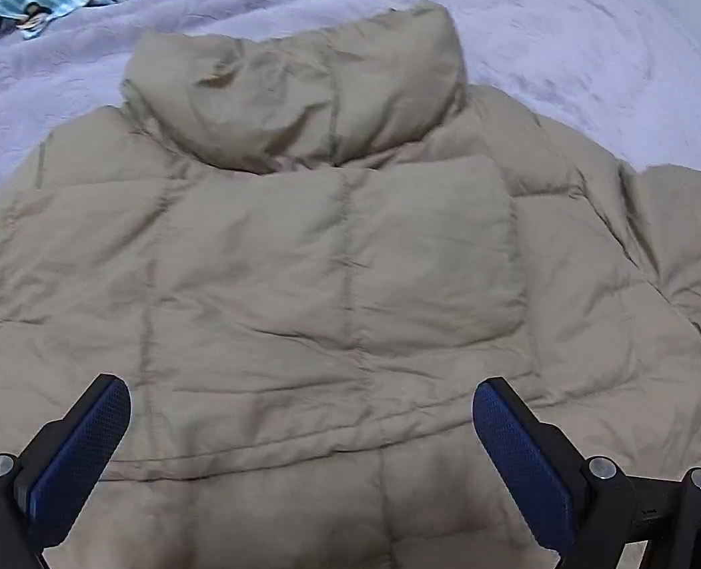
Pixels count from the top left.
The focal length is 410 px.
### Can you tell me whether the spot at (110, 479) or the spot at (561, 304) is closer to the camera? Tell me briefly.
the spot at (110, 479)

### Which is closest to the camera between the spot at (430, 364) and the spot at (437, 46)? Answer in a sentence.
Pretty sure it's the spot at (430, 364).

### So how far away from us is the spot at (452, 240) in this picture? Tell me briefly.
Roughly 205 millimeters.

